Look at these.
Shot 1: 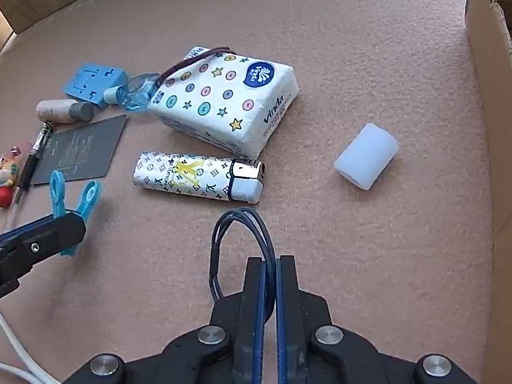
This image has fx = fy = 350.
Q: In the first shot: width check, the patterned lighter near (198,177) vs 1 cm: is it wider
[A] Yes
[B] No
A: [A]
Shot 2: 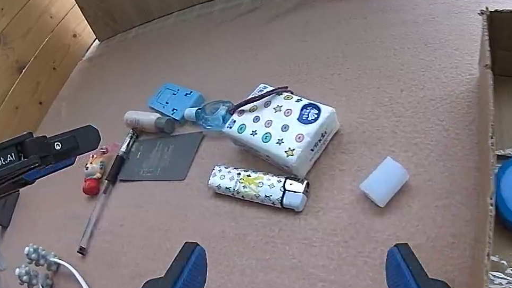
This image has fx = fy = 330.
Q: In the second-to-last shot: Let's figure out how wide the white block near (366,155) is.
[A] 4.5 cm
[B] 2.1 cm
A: [B]
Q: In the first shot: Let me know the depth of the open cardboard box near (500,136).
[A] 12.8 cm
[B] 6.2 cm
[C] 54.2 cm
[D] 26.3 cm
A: [A]
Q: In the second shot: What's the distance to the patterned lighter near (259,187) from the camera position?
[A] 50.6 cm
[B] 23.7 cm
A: [B]
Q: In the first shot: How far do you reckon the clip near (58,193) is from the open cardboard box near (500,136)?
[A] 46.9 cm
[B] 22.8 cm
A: [B]
